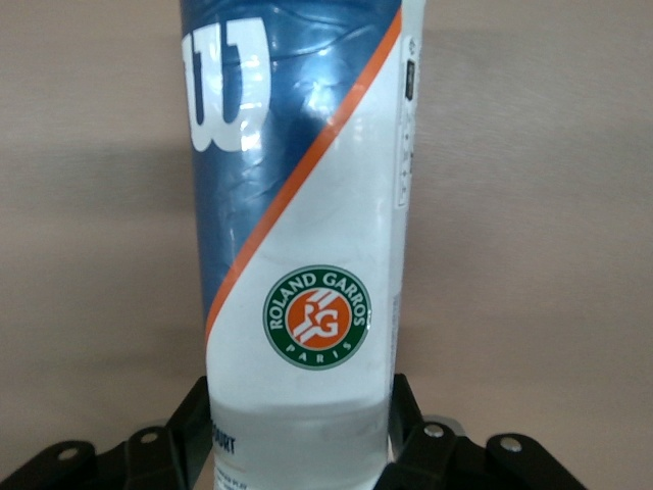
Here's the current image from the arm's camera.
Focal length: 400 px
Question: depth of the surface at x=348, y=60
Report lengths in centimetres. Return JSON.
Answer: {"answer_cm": 9.3}

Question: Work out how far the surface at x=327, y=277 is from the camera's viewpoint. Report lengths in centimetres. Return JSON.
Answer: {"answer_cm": 10.5}

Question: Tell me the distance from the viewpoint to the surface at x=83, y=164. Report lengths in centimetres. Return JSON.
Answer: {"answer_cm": 17.2}

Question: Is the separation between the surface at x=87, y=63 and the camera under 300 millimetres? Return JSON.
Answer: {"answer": true}

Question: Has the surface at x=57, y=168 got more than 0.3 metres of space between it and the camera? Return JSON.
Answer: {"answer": false}

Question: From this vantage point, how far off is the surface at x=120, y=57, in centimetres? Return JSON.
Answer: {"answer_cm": 16.1}

